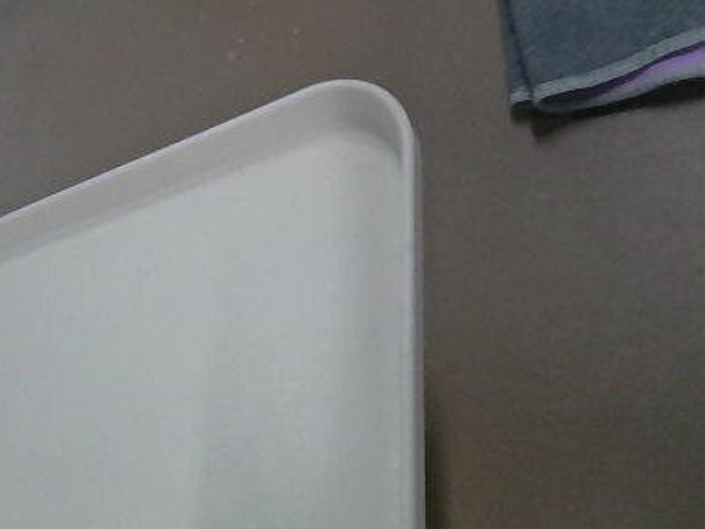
Input: the depth at pixel (513, 478)? Answer in cm.
Output: 29.1
Input: Give me the range from the camera to pixel (637, 352). Answer in cm.
Output: 28.9
Input: Report the depth value at pixel (248, 343). Answer in cm.
Output: 28.8
Input: does pixel (84, 84) exceed 35 cm in distance from the camera
(Y/N)
Output: Y
Input: From where this photo was taken, how far away is pixel (420, 104)? Answer in cm.
Output: 35.9
Input: how far pixel (420, 104) from pixel (513, 478)
Answer in cm.
Output: 15.7
